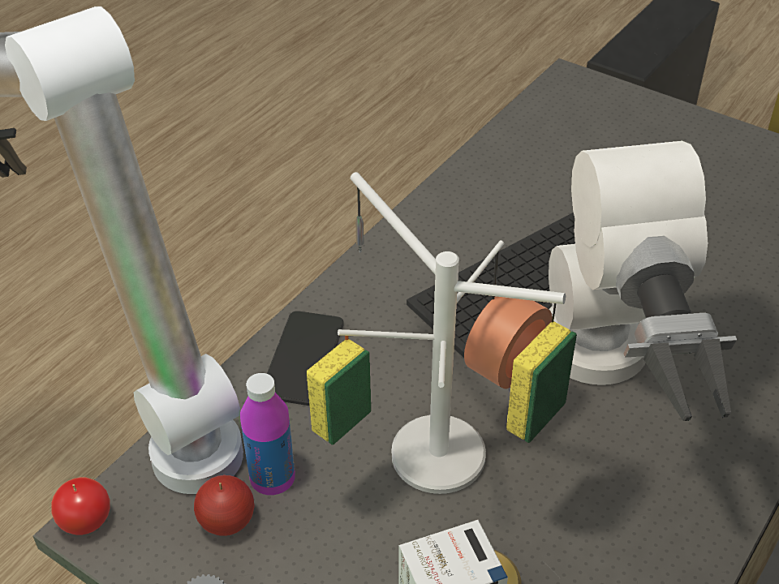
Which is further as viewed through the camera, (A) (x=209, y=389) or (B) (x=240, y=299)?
(B) (x=240, y=299)

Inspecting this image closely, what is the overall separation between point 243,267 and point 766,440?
1484mm

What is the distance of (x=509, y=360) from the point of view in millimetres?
1253

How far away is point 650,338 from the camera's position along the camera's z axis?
1.100 metres

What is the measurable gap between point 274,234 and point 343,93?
2.089 feet

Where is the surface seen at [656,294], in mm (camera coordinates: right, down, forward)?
(282, 2, 1133)

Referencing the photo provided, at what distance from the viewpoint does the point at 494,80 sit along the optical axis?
3.108 meters

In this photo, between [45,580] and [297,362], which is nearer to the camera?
[297,362]

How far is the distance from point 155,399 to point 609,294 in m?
0.545

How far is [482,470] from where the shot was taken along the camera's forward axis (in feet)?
4.159

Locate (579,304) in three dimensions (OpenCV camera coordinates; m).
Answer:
(0.228, 0.015, 1.284)

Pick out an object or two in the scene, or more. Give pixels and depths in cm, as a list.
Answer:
- plug (359,232): 123.0 cm

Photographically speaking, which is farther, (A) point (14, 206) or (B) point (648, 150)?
(A) point (14, 206)

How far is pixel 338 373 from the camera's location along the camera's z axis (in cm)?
107.6

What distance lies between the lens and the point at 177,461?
124.0cm

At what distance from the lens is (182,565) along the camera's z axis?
3.871 feet

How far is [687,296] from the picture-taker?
1.487 m

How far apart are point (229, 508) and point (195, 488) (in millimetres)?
84
